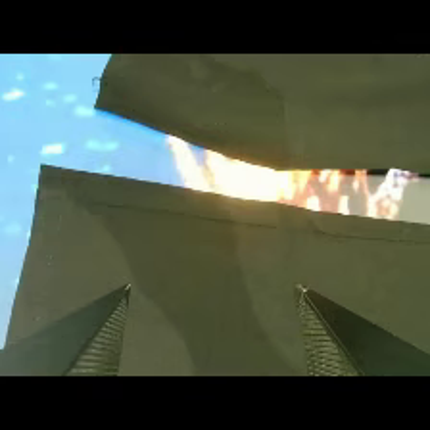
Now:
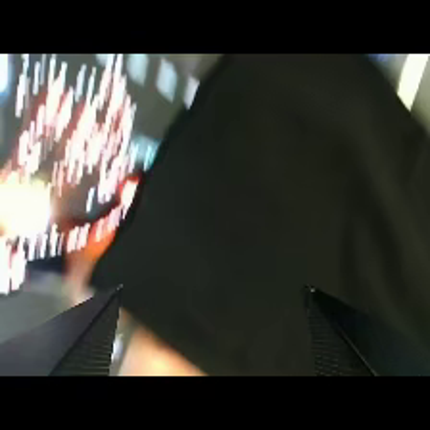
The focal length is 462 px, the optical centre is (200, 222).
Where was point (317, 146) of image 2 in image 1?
out of view
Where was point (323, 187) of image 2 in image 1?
out of view
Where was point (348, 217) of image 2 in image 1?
out of view
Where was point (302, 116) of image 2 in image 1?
out of view
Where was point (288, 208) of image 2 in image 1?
out of view
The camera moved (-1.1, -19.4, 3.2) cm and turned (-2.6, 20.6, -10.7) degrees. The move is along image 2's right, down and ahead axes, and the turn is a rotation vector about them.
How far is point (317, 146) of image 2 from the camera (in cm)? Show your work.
Match in image 1: out of view, so can't triangulate
Depth ≈ 32.4 cm
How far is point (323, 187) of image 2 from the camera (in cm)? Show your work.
Match in image 1: out of view, so can't triangulate
Depth ≈ 32.9 cm
